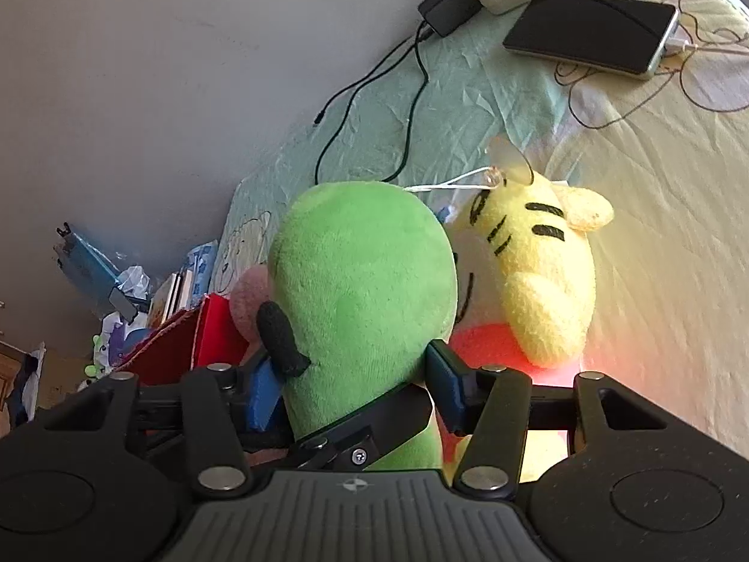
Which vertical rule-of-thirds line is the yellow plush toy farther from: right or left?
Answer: left
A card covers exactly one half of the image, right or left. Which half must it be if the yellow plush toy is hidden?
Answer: right
